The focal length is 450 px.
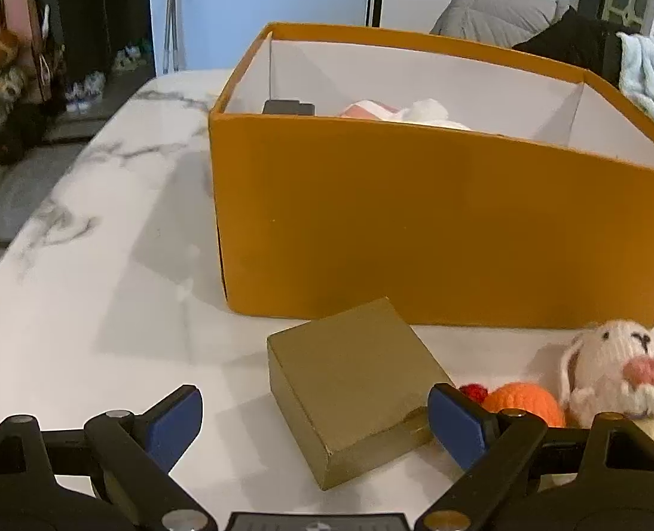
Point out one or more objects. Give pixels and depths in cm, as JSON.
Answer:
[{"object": "gold box", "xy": [353, 389], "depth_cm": 15.6}, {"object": "orange bin", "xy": [437, 226], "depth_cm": 18.9}]

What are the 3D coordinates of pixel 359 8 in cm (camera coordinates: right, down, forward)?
(12.7, -98.1, 149.5)

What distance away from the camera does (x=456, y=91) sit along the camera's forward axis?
34.0 cm

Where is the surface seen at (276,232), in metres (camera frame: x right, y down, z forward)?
(-0.021, -0.014, 0.188)

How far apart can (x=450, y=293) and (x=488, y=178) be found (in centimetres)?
6.6

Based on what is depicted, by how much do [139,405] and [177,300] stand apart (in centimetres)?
6.6

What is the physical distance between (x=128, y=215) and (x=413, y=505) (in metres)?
0.253

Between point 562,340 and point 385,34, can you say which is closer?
point 562,340

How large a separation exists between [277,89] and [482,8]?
0.744m

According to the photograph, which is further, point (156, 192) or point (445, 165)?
point (156, 192)

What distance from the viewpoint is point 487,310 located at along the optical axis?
8.79 inches

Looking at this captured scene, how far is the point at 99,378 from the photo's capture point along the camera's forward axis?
192 millimetres

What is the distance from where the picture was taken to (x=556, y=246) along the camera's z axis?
19.7cm

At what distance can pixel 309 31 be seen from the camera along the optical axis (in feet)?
0.996

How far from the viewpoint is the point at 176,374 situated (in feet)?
0.651

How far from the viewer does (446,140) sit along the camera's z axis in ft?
0.532

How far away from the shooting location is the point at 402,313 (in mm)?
223

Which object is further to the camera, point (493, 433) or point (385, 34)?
point (385, 34)
